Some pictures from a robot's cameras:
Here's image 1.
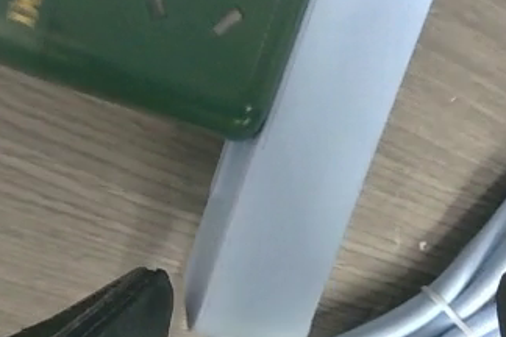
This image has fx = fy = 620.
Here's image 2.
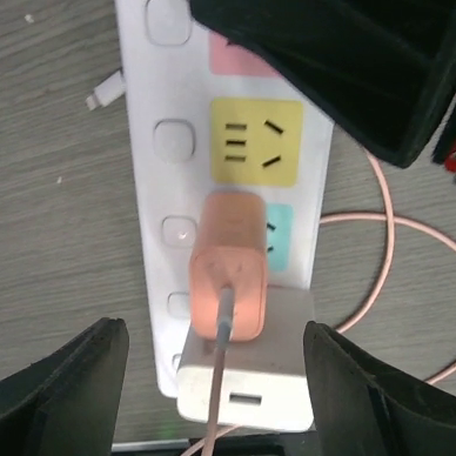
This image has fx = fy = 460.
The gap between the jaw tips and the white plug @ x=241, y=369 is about 2.8 cm.
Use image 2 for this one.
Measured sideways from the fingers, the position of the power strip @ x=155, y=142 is 2.3 cm to the left.
